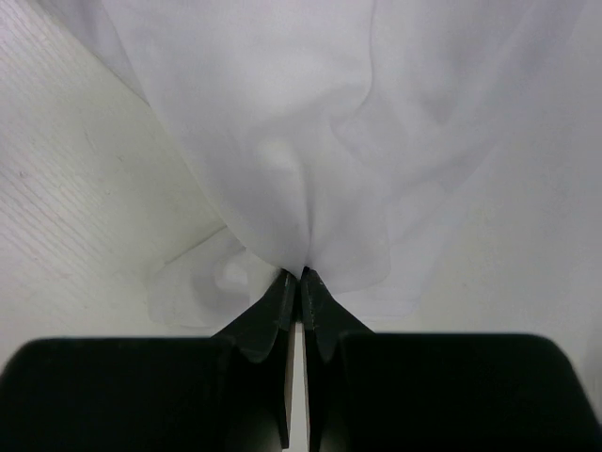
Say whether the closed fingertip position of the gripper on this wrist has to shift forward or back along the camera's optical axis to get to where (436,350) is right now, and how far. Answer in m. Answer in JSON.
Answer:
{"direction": "back", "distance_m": 0.116}

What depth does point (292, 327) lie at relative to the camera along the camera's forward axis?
93 mm

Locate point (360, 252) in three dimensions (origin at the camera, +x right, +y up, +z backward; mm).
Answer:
(31, -14, -182)

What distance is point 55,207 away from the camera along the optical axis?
0.161 metres

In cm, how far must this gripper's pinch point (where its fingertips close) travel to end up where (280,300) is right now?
4.5

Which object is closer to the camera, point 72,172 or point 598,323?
point 72,172

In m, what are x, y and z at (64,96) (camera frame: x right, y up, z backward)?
(-0.088, 0.048, -0.138)

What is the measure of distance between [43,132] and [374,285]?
17.2 cm

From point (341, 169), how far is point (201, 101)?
0.064 m

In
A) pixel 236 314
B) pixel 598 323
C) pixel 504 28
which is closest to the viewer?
pixel 504 28

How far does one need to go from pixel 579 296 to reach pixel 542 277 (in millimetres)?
47

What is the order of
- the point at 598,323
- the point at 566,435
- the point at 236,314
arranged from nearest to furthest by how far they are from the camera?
the point at 566,435, the point at 236,314, the point at 598,323

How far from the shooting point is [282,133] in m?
0.151

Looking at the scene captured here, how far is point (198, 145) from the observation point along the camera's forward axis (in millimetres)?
153

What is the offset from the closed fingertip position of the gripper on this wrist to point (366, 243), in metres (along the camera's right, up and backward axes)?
(0.033, 0.012, -0.032)

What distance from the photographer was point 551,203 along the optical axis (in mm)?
212

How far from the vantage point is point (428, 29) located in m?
0.147

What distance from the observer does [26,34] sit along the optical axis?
12.6 cm

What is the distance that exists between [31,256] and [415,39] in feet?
0.639

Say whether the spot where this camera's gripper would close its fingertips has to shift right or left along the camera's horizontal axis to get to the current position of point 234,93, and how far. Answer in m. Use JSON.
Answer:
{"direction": "left", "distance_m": 0.024}

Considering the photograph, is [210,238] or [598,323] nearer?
[210,238]

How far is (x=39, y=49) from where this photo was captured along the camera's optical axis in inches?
5.08

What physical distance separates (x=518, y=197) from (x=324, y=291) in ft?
0.494

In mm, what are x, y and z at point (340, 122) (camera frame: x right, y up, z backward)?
(18, 43, -156)

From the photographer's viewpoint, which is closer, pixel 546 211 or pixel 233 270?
pixel 233 270

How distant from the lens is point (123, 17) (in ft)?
0.409

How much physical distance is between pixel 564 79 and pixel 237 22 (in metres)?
0.152
